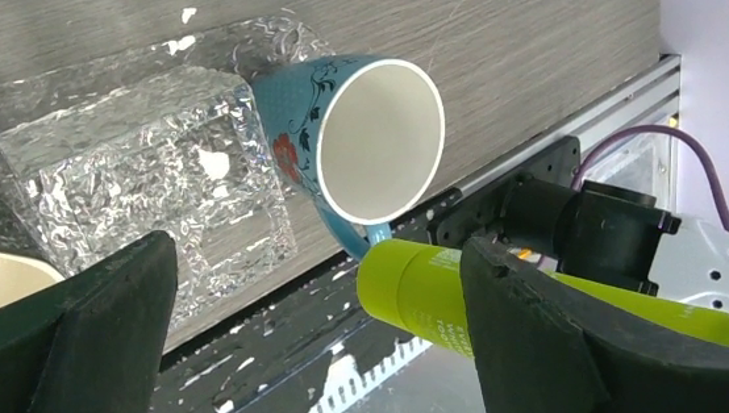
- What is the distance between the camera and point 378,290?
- 17.8 cm
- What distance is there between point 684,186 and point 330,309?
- 52.8 cm
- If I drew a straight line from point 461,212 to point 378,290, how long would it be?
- 32.1 cm
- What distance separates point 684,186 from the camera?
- 73.2 cm
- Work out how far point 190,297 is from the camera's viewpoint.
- 26.1 cm
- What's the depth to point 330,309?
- 43.5 cm
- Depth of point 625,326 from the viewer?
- 8.9 cm
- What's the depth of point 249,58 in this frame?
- 33.5 cm
